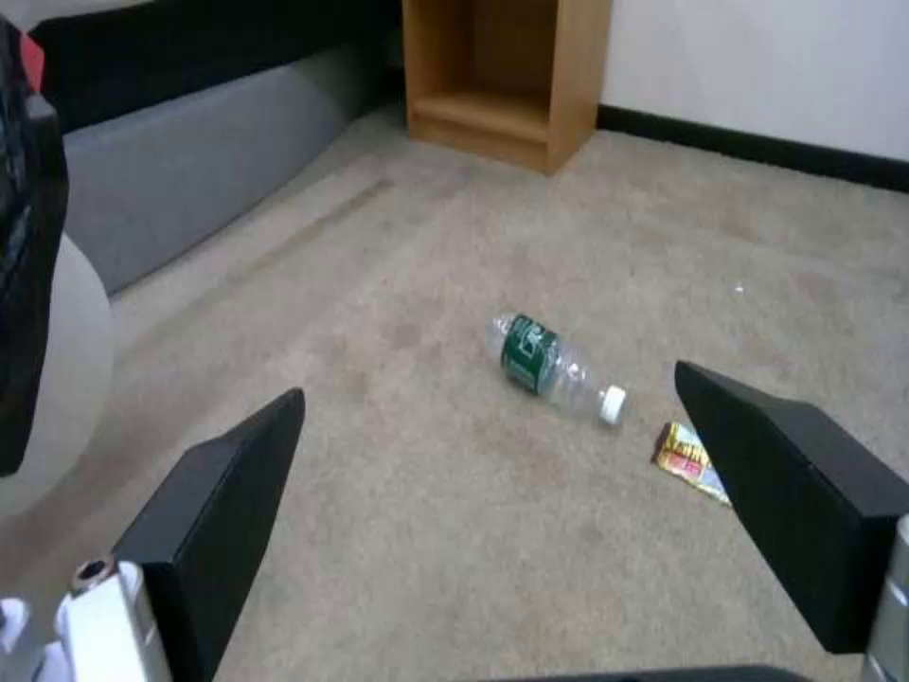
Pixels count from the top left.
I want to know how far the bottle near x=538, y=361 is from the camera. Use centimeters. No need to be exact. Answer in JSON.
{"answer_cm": 55}

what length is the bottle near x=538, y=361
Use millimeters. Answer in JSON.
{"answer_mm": 180}

